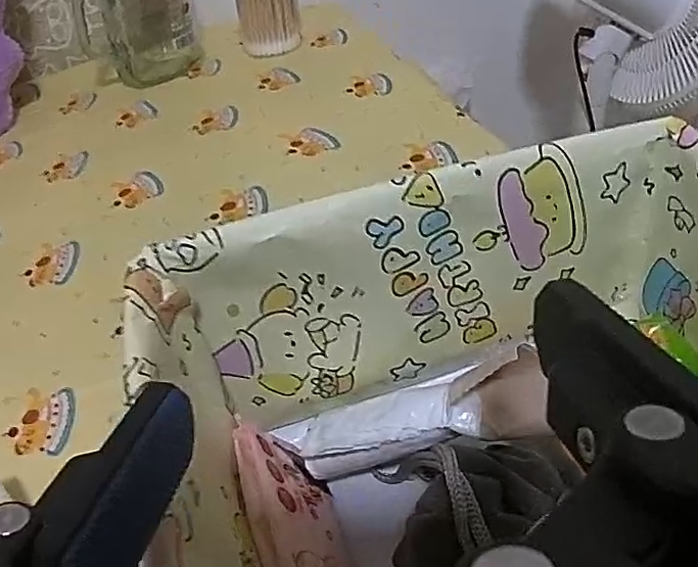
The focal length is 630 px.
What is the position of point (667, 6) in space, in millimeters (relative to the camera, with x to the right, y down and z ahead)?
(337, -291, 561)

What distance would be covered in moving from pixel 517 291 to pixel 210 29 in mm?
508

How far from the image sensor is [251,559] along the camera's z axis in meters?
0.150

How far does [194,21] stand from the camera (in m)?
0.499

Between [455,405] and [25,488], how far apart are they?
0.592 feet

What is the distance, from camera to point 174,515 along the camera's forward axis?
0.379ft

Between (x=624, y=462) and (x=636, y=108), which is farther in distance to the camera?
(x=636, y=108)

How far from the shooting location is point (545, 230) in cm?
20.3

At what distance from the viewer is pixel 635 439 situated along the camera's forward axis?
64 mm

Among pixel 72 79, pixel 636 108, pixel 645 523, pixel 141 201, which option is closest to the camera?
pixel 645 523

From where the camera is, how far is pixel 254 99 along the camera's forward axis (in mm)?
459

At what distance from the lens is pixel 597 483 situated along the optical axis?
6.5cm

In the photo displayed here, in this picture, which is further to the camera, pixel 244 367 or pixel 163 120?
pixel 163 120

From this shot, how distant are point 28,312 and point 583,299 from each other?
0.299 metres

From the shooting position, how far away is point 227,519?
14.7 cm

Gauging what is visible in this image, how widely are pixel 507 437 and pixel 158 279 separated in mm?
109

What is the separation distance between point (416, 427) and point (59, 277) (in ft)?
0.773

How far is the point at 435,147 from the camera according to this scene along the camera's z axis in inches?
14.98

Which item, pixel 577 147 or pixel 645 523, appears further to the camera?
pixel 577 147

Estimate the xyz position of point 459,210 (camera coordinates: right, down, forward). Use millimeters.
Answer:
(34, -22, 191)

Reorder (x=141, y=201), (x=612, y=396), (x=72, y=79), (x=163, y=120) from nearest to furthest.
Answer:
(x=612, y=396)
(x=141, y=201)
(x=163, y=120)
(x=72, y=79)

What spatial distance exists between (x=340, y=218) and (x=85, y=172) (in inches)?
11.84

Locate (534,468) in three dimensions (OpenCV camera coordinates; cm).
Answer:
(5.3, 5.5, 17.3)
